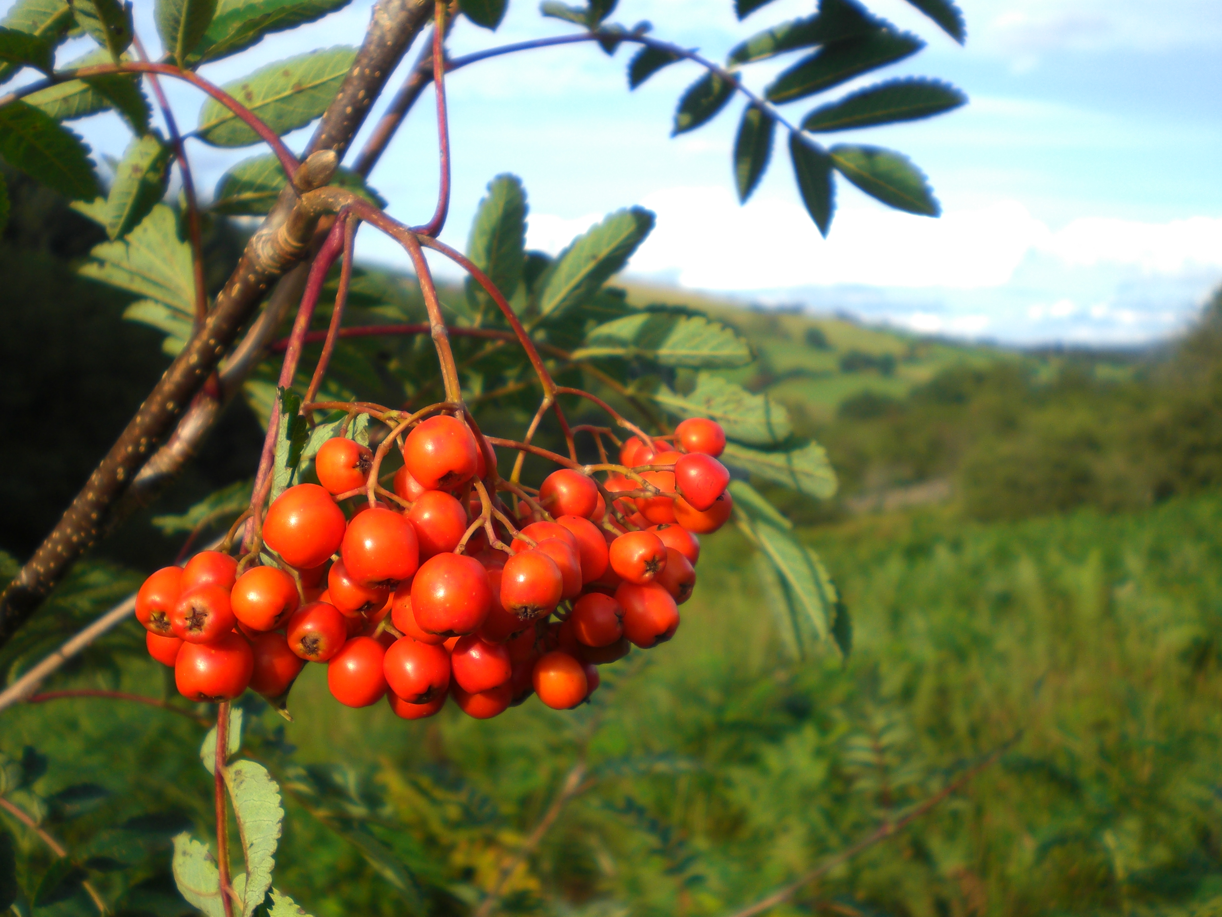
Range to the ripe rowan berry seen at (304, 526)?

Looks like 11.3 centimeters.

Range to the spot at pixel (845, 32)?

Looks like 19.1 centimeters.

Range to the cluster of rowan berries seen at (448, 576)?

Looks like 11.0 centimeters.

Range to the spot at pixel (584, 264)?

Looks like 19.3 centimeters.

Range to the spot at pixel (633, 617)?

Looks like 12.6 centimeters.

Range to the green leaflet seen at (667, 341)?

Looks like 17.8 centimeters.

